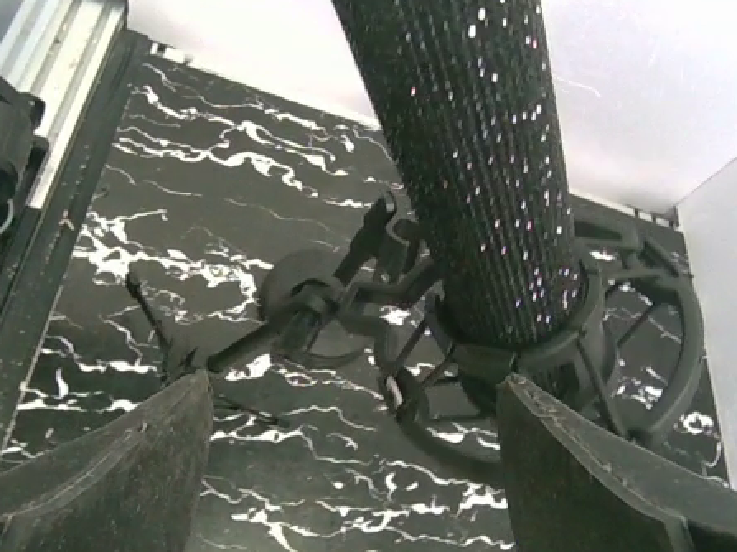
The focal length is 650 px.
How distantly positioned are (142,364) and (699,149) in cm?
70.3

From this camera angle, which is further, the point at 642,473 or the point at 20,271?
the point at 20,271

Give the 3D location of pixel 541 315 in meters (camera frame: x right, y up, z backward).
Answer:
(0.046, -0.011, -0.172)

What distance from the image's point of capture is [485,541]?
0.560 meters

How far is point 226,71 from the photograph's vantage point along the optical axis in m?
0.711

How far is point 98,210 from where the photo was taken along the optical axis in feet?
1.890

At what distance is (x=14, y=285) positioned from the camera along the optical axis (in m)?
0.524

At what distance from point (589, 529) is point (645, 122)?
31.01 inches

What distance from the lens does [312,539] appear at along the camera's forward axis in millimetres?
507

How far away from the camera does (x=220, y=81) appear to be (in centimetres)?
70.1

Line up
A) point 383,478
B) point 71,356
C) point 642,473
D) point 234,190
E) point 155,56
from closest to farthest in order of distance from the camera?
point 642,473 → point 71,356 → point 383,478 → point 234,190 → point 155,56

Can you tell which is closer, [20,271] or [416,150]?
[416,150]

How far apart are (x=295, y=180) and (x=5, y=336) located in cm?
31.0

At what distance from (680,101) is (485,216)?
2.329 ft

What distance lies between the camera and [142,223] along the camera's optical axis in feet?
1.923

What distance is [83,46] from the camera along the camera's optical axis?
662 millimetres

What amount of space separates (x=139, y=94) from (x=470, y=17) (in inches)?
23.66

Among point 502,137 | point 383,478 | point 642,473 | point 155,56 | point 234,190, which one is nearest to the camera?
point 642,473

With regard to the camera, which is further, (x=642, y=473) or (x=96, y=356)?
(x=96, y=356)

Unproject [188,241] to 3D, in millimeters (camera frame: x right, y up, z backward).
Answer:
(-166, 32, -595)

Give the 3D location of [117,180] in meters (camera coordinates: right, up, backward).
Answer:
(-0.232, 0.088, -0.598)

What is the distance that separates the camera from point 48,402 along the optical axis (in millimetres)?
485

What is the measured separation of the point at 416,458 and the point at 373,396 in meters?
0.068
